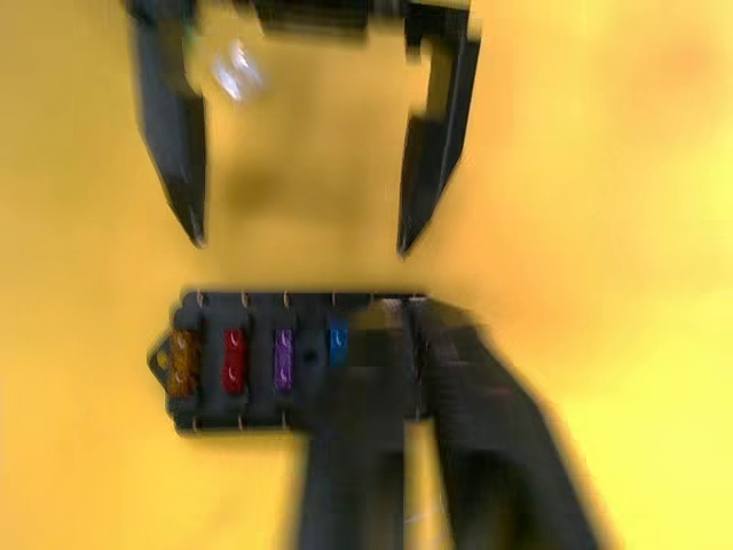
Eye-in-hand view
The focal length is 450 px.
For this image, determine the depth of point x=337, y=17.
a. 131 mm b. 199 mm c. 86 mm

a.

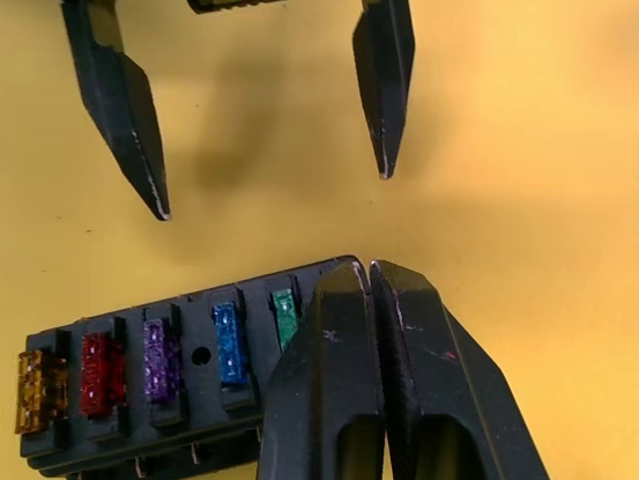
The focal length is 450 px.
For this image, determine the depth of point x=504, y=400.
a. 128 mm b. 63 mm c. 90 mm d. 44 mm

b.

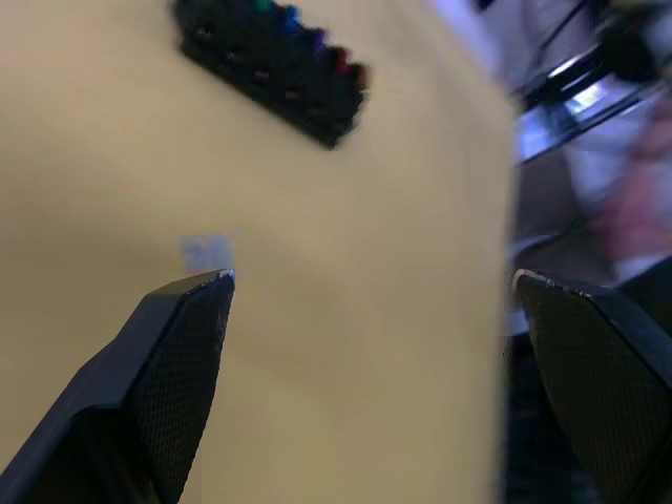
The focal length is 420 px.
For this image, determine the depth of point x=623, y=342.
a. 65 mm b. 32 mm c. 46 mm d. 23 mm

a.

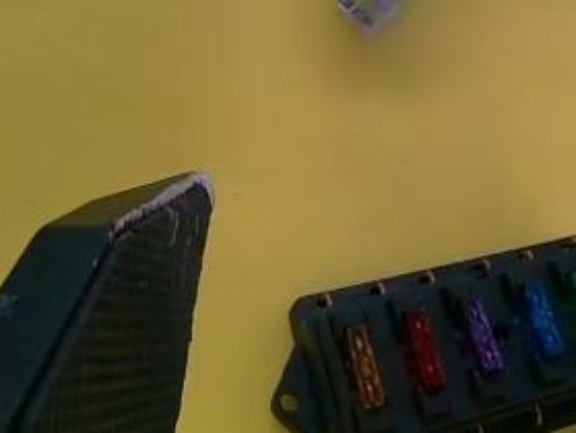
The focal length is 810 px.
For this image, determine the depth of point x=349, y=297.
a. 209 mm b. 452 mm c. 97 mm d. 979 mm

a.

